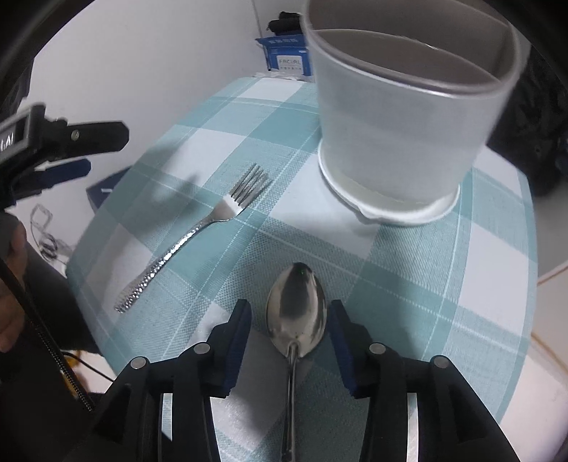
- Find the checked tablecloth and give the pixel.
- [409, 286]
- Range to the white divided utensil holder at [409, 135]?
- 74 mm
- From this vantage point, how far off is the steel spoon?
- 107 mm
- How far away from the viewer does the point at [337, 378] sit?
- 97 mm
